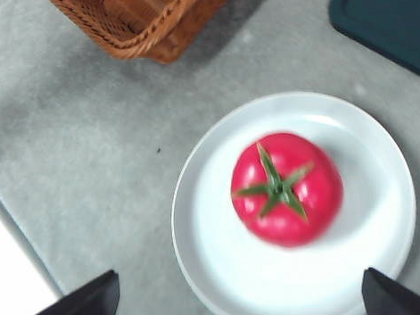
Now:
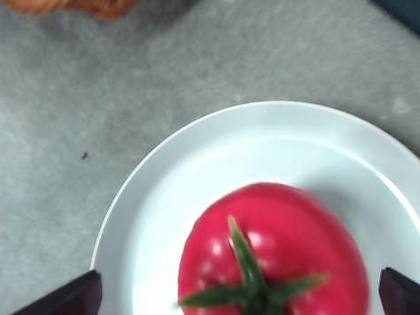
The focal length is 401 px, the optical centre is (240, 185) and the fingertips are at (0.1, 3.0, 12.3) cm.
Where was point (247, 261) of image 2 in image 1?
[270, 169]
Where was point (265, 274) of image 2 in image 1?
[280, 175]
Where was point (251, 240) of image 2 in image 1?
[272, 157]
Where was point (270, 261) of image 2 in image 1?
[283, 167]
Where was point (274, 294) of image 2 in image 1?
[286, 184]
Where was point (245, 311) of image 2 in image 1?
[270, 195]
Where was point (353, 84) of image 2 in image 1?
[330, 81]
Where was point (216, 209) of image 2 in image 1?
[251, 147]
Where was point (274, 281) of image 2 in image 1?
[285, 177]
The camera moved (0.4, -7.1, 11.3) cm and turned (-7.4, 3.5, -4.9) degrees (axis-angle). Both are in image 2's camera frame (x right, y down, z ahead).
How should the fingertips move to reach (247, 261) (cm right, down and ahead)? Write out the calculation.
Same point in image 1: (270, 169)
Lens distortion: small
Without the rotation = (270, 169) rotated by (7.4, -3.5, 4.9) degrees = (249, 118)
Shift in y = 118 - 261 = -143 px
Pixels from centre = 118 - 185 = -67 px
Depth = (focal length * move down - pixels from centre * move ahead) / shift = (401 * (-7.1) - (-67) * 11.3) / (-143) = (-2847.1 - (-757.1)) / (-143) = -2090 / (-143) = 14.6 cm
Right of the camera = (x - centre x) * depth / focal length = (247 - 240) * 14.6 / 401 = 0.3 cm
Down from the camera = (y - centre y) * depth / focal length = (261 - 185) * 14.6 / 401 = 2.8 cm
Offset = (right, down, depth) - fingertips = (0.3, 2.8, 14.6) - (0.1, 3.0, 12.3) = (0.2, -0.2, 2.3) cm
Between the fingers? no
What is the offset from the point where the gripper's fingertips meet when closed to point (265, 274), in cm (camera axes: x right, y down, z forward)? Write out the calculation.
Same point in image 1: (280, 175)
Lens distortion: small
Without the rotation = (280, 175) rotated by (7.4, -3.5, 4.9) degrees = (259, 125)
Shift in y = 125 - 274 = -149 px
Pixels from centre = 125 - 185 = -60 px
Depth = (focal length * move down - pixels from centre * move ahead) / shift = (401 * (-7.1) - (-60) * 11.3) / (-149) = (-2847.1 - (-678)) / (-149) = -2169.1 / (-149) = 14.6 cm
Right of the camera = (x - centre x) * depth / focal length = (265 - 240) * 14.6 / 401 = 0.9 cm
Down from the camera = (y - centre y) * depth / focal length = (274 - 185) * 14.6 / 401 = 3.2 cm
Offset = (right, down, depth) - fingertips = (0.9, 3.2, 14.6) - (0.1, 3.0, 12.3) = (0.8, 0.2, 2.3) cm
Between the fingers? no
